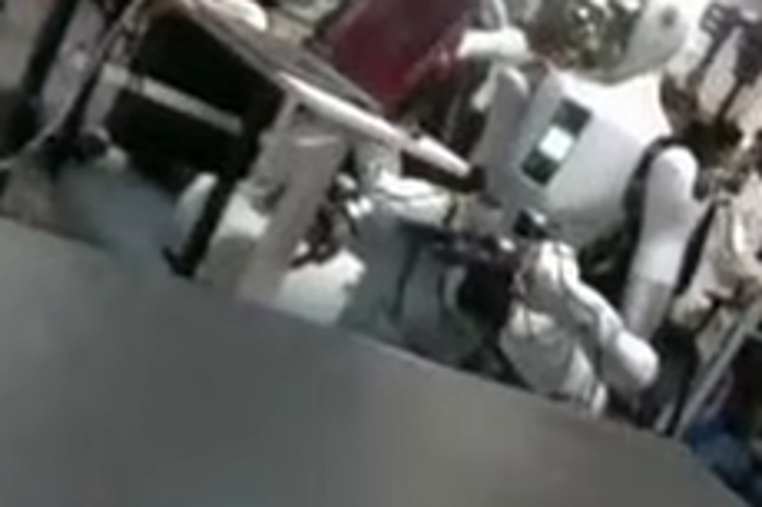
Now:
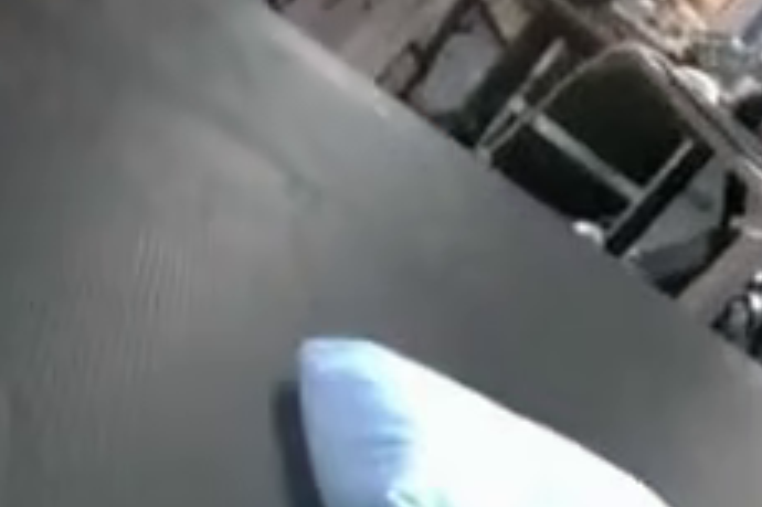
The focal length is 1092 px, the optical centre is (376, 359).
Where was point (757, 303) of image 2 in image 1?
[354, 210]
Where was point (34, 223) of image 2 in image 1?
out of view
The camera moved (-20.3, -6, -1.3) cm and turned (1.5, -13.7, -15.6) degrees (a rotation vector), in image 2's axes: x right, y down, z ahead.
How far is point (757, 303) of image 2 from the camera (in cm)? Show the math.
Match in image 1: (354, 210)
Lens distortion: small
Corrected for the turn = (354, 210) rotated by (-1.5, 13.7, 15.6) degrees = (654, 271)
Disparity in x = 654 - 757 = -103 px
Pixels from centre = 654 - 376 = 278 px
Depth = (focal length × move right - pixels from centre × move ahead) / disparity = (1092 × (-20.3) - 278 × (-1.3)) / (-103) = (-22167.6 - (-361.4)) / (-103) = -21806.2 / (-103) = 211.7 cm
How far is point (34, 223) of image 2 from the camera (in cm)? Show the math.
Match in image 1: out of view, so can't triangulate
Depth ≈ 26.4 cm
